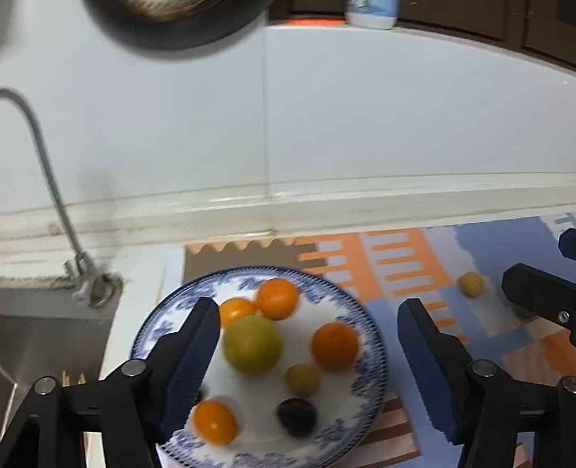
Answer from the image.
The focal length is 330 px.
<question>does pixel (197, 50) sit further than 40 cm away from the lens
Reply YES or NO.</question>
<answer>NO</answer>
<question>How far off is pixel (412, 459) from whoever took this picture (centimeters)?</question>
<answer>18.7 cm</answer>
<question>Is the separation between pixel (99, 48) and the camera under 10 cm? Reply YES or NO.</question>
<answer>NO</answer>
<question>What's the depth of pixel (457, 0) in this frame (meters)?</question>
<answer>0.327 m</answer>
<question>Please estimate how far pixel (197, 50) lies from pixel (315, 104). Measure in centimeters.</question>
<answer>14.2 cm</answer>
